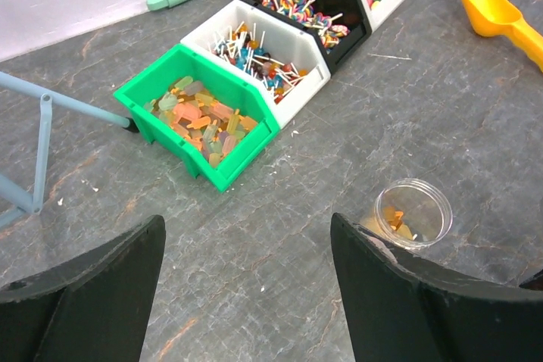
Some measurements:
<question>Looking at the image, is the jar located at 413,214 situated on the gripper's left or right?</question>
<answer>right</answer>
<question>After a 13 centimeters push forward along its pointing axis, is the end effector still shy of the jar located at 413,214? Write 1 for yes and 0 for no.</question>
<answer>0</answer>
